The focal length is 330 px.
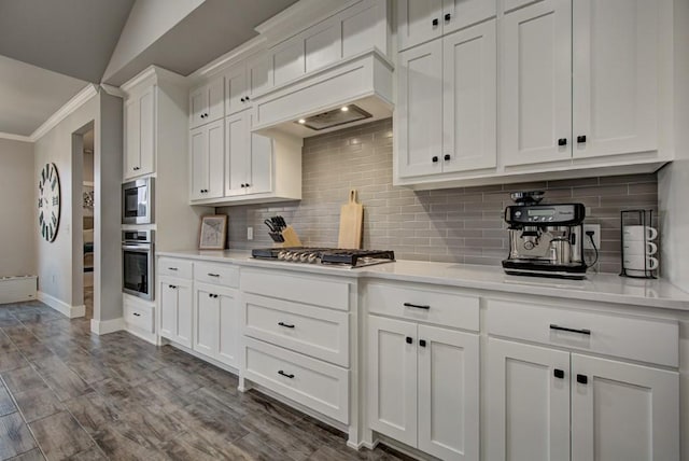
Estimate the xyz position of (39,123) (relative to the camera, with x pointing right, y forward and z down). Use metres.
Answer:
(-4.67, 5.09, -1.64)

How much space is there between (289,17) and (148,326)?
318cm

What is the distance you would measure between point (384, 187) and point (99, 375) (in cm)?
273

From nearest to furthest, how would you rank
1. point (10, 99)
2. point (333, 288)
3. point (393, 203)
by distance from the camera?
point (333, 288)
point (393, 203)
point (10, 99)

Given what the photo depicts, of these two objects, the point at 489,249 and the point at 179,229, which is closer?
the point at 489,249

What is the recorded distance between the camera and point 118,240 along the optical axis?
380 cm

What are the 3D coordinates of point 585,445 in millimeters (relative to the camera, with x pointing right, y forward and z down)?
(902, 1246, 805)

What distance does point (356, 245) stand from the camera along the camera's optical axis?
2537mm

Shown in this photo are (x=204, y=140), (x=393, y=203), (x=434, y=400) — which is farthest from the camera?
(x=204, y=140)

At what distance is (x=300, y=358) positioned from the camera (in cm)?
203

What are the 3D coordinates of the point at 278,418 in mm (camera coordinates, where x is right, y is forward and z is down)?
(-411, 2066, 1167)

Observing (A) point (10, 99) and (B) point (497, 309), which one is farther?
(A) point (10, 99)

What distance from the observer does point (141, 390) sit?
243 cm

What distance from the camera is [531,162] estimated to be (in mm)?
1627

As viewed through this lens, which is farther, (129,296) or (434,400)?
(129,296)

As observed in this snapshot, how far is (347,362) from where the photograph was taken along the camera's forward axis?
182 centimetres

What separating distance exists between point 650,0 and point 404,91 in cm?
111

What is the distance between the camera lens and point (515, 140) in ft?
5.46

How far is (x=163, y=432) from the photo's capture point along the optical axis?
1933 mm

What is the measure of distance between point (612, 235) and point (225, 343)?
263 cm

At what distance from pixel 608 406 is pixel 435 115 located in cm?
154

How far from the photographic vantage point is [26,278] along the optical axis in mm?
5434

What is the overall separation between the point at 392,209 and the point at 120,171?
130 inches
